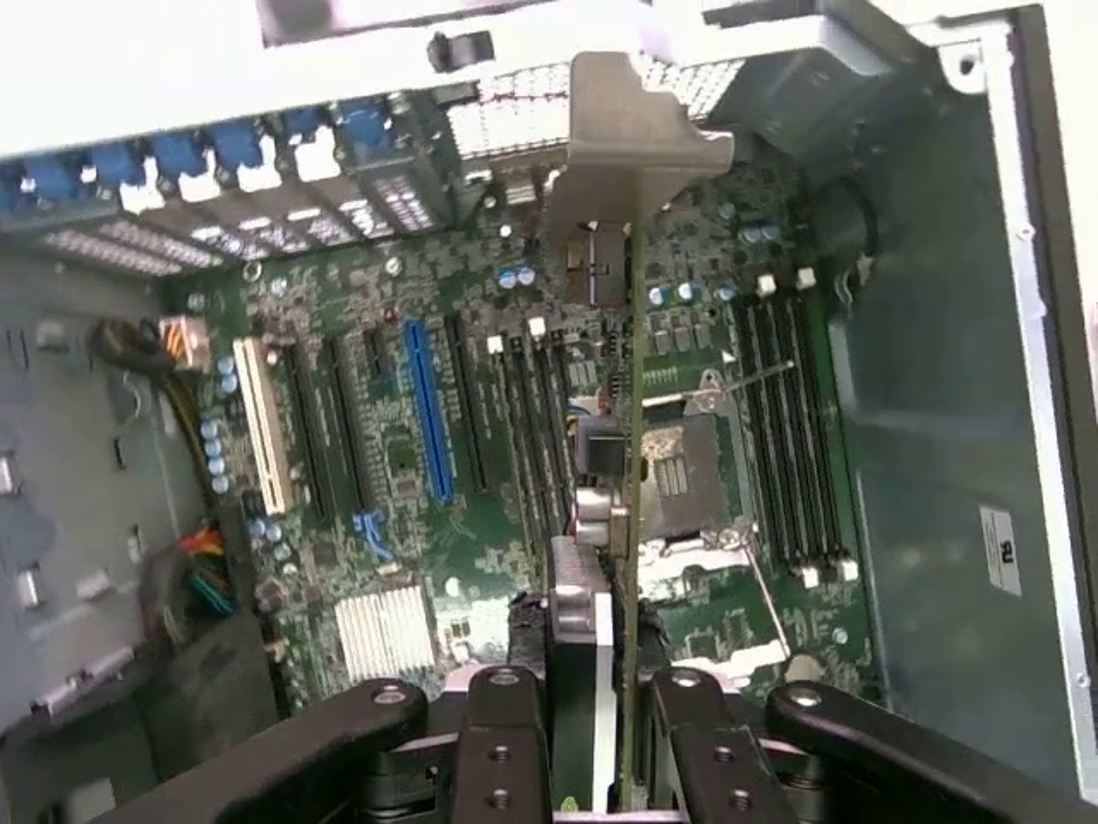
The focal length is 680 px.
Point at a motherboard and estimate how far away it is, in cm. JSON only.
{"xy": [405, 393], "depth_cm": 34.1}
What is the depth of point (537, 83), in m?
0.233
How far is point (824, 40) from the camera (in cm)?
20.6
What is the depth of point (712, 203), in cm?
34.1
